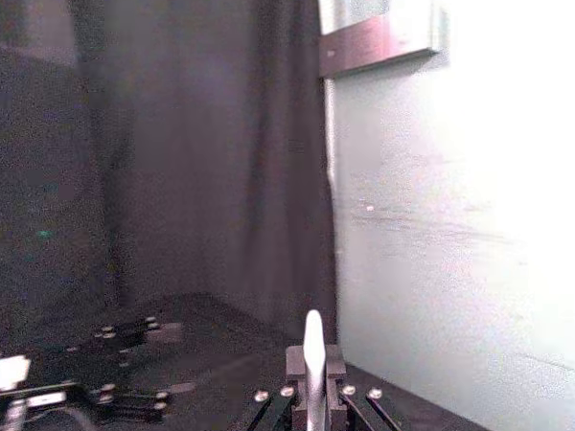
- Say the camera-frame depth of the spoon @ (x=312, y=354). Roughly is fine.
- ~14 centimetres
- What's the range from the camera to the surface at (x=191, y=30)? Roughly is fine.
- ~69 centimetres
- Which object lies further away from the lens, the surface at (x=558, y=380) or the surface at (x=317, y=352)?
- the surface at (x=558, y=380)
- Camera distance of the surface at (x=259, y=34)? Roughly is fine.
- ~75 centimetres
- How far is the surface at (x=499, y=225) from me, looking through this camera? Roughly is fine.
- ~63 centimetres
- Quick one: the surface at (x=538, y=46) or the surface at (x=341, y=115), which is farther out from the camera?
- the surface at (x=341, y=115)
